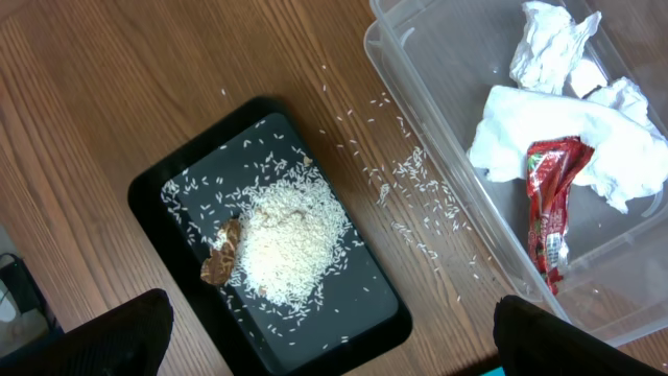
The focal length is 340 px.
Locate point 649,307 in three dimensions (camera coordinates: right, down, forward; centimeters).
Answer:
(22.6, 8.5, 24.2)

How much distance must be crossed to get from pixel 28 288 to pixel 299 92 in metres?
1.618

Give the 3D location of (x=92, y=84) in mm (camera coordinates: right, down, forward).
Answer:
(-270, -117, 372)

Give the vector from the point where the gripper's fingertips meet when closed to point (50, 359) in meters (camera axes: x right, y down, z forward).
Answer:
(-0.048, -0.004, -0.037)

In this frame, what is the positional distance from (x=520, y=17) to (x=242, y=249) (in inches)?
14.33

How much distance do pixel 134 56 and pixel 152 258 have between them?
0.223m

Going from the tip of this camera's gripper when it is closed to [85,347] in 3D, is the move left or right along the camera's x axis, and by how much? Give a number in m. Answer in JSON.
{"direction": "left", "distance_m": 0.046}

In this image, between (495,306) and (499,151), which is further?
(495,306)

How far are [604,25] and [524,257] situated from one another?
245 millimetres

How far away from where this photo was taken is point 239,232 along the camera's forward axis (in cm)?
36.0

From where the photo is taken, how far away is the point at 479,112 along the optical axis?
334mm

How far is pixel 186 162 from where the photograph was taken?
14.27 inches

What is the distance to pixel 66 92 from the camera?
37.5cm

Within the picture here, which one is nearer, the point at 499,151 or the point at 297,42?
the point at 499,151

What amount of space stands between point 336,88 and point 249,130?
3.95 inches

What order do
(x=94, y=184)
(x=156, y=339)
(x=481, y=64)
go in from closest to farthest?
(x=156, y=339) → (x=481, y=64) → (x=94, y=184)

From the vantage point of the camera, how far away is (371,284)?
35.7 centimetres

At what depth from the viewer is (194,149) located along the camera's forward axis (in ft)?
1.173

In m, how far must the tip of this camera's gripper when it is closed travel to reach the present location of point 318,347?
0.306

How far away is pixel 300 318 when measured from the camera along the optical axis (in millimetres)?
367

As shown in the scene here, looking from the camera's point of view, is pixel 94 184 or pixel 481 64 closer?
pixel 481 64

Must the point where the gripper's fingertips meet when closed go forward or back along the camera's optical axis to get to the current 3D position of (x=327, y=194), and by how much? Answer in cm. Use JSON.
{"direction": "forward", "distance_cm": 25.7}

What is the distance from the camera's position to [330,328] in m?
0.365

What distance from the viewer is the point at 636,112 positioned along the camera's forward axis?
11.57 inches

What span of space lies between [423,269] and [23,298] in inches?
66.69

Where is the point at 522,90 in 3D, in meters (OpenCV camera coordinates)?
(0.163, -0.087, 0.293)

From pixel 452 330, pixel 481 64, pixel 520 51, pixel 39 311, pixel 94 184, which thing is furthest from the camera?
pixel 39 311
